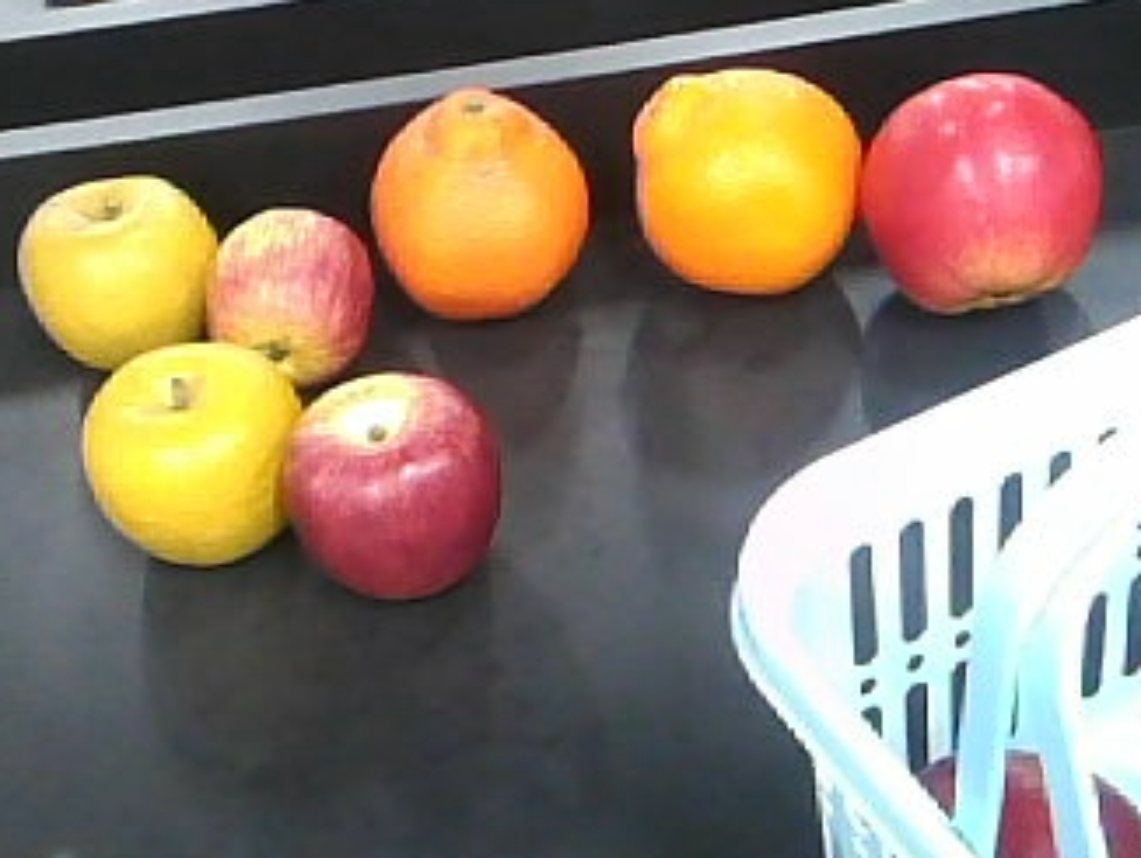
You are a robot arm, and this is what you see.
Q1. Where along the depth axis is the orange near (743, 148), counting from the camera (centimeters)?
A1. 68.1 centimeters

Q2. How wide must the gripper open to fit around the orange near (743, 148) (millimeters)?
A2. 87 millimeters

